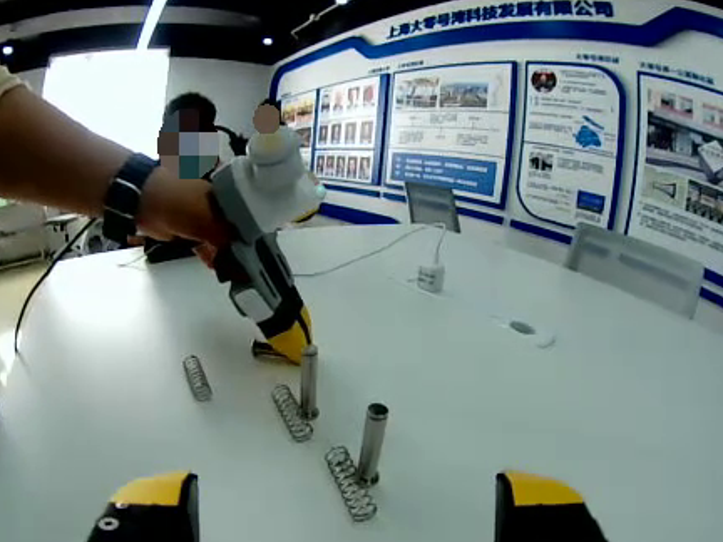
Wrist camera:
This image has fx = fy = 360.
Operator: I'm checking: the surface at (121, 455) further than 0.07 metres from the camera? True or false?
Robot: True.
